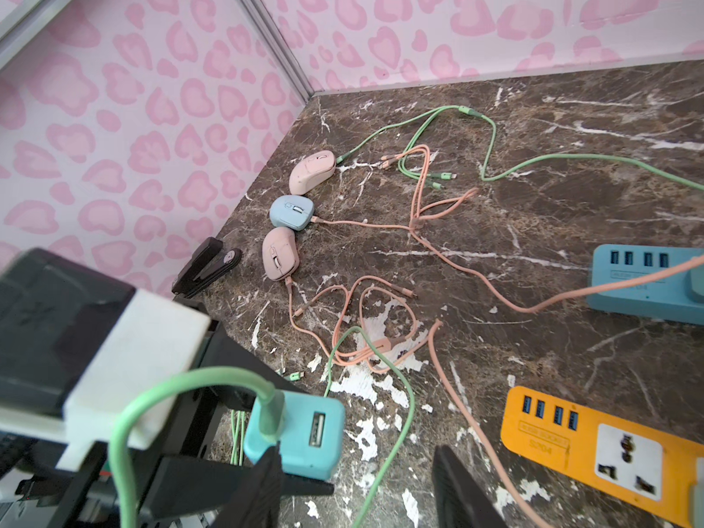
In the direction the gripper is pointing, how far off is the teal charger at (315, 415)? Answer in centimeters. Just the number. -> 2.4
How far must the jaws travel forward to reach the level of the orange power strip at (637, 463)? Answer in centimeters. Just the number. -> 6.3
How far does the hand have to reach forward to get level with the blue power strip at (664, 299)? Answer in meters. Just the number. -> 0.137
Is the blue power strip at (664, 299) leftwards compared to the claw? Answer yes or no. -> No.
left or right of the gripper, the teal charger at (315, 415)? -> left
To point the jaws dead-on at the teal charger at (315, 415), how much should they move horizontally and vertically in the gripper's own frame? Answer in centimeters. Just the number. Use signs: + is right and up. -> (-1.7, -2.2)
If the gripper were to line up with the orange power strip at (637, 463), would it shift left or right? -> right
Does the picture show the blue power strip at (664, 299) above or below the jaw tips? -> Above.
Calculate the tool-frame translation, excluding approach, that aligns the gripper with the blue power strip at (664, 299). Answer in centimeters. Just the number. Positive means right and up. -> (24.4, -4.0)
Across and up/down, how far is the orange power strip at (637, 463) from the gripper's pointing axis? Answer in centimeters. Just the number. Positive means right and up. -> (19.3, -11.6)
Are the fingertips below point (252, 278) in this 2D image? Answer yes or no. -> Yes.
